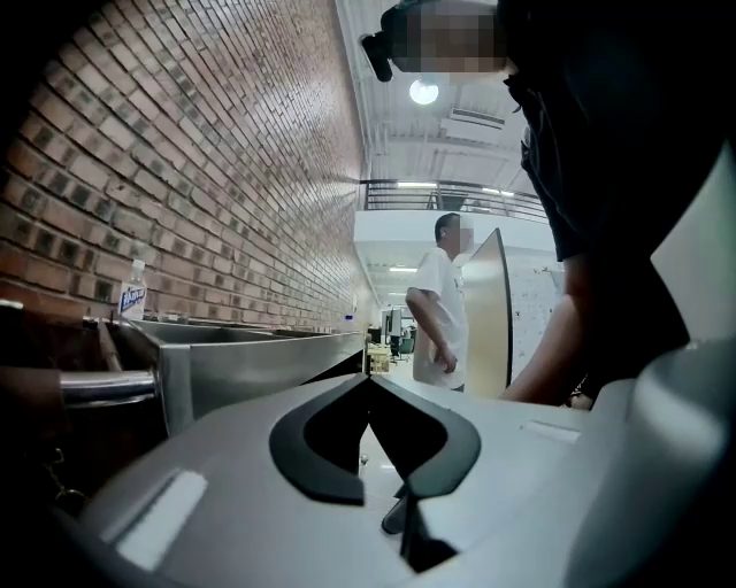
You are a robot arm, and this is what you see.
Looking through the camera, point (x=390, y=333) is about 5.47 m away.
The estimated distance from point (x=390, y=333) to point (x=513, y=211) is 4.64 m.
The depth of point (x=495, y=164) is 3.71 m.
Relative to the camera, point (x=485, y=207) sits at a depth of 2.91 m.
